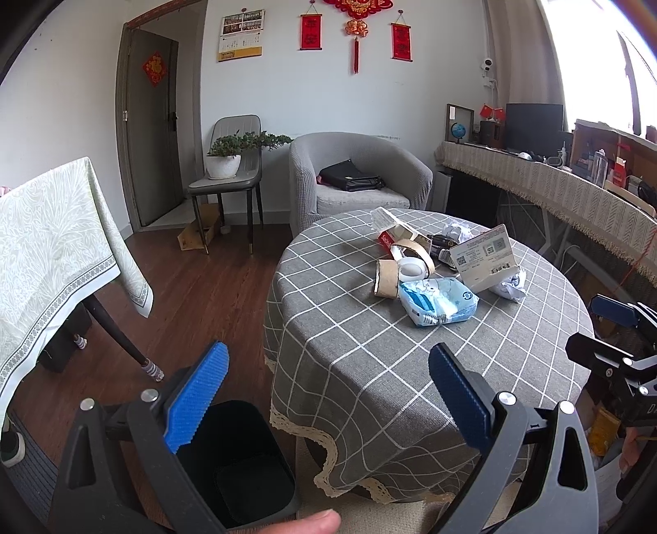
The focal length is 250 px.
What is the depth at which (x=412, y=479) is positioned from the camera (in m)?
0.177

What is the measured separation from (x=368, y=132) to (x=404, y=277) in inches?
62.05

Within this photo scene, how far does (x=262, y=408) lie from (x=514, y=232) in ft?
5.742

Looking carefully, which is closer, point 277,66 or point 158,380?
point 158,380

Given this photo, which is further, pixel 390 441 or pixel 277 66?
pixel 277 66

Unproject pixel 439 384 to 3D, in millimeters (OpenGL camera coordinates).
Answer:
(48, -48, -92)

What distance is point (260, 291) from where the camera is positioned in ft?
3.699

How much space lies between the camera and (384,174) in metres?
1.395

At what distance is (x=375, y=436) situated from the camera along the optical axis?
0.522ft

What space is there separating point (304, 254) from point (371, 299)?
122 millimetres

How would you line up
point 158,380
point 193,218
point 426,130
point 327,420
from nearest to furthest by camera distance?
point 327,420
point 158,380
point 426,130
point 193,218

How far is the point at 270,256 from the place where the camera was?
140.0cm

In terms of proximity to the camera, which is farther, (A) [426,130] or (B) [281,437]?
(A) [426,130]

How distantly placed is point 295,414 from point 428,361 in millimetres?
182

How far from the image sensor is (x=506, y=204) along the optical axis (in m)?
1.415

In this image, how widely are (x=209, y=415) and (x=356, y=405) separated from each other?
0.340 metres

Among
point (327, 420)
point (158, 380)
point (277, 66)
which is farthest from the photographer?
point (277, 66)

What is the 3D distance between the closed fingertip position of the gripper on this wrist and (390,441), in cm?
10.1

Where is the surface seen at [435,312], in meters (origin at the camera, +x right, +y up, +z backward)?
(0.103, -0.038, -0.221)

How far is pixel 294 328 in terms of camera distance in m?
0.226

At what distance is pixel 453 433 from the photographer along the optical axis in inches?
5.38

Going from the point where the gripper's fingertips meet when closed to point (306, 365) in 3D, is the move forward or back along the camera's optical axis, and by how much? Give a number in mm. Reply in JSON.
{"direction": "forward", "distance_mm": 78}

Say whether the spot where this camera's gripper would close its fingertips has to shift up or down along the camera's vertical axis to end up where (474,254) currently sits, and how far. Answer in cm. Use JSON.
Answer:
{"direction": "up", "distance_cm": 5.5}

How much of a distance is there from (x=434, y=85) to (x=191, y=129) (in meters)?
2.371

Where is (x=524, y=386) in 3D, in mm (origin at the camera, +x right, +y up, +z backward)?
(171, -99, -151)

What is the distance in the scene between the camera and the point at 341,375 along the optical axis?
0.182m

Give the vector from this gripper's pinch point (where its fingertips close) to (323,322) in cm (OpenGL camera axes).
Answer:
(-0.3, -1.1, -10.0)
